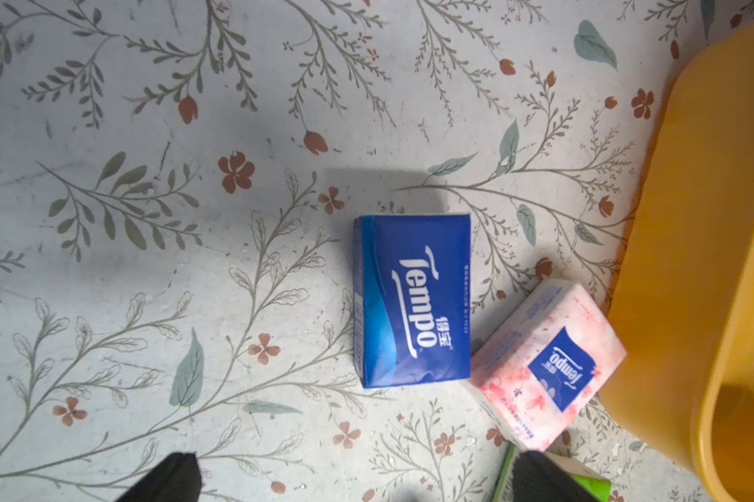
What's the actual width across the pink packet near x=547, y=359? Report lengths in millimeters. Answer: Around 73 mm
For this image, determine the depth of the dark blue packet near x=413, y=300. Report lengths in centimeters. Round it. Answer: Around 15 cm
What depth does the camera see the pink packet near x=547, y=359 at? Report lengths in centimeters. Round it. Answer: Around 17 cm
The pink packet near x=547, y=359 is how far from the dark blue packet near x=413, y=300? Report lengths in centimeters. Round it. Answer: Around 8 cm
